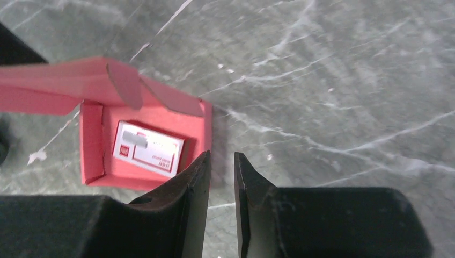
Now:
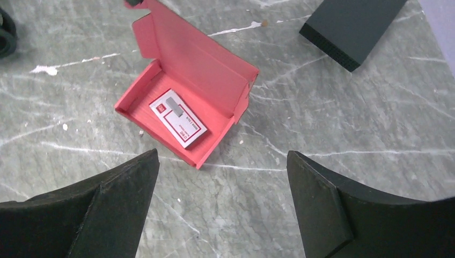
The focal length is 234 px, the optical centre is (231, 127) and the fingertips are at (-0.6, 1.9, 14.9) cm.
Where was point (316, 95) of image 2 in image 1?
[369, 28]
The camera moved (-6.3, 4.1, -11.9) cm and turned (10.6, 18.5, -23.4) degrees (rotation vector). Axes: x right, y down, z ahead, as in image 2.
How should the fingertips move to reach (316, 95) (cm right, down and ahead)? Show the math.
Match in image 1: (369, 28)
Lens distortion: small
With the camera's turn undone = (369, 28) rotated by (-10.6, -18.5, 23.4) degrees = (294, 122)
Parallax in y = 122 − 95 = 27 px
Pixels from centre = 122 − 127 = -5 px
Depth = (focal length × move down − pixels from centre × move ahead) / parallax = (234 × 4.1 − (-5) × (-11.9)) / 27 = (959.4 − 59.5) / 27 = 899.9 / 27 = 33.3 cm
Right of the camera = (x − centre x) × depth / focal length = (316 − 231) × 33.3 / 234 = 12.1 cm
Down from the camera = (y − centre y) × depth / focal length = (95 − 127) × 33.3 / 234 = -4.6 cm
Offset = (right, down, depth) − fingertips = (12.1, -4.6, 33.3) − (-0.6, 1.9, 14.9) = (12.7, -6.5, 18.4) cm
Between the fingers? no
